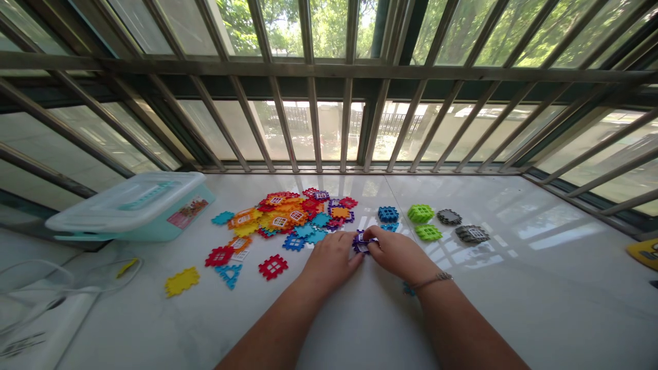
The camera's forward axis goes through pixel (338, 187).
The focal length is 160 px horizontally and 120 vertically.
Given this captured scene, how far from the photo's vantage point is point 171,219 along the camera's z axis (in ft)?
1.297

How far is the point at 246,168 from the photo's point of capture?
2.142 ft

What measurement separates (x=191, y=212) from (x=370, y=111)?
0.683 metres

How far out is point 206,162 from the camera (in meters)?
0.679

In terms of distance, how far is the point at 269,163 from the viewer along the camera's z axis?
2.089 feet

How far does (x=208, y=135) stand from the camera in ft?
5.723

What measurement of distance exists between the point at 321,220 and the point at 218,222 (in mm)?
295

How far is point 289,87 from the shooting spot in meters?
0.480

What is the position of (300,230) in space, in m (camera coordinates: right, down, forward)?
(-0.103, 0.152, 0.429)

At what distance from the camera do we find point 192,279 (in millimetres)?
335

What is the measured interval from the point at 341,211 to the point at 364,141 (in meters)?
0.371

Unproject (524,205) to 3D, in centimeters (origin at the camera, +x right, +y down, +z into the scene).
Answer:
(82.1, 10.5, 70.3)

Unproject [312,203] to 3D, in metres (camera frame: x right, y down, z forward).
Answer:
(-0.088, 0.068, 0.518)

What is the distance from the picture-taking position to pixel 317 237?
42.2 centimetres

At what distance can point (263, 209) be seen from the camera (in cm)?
47.2
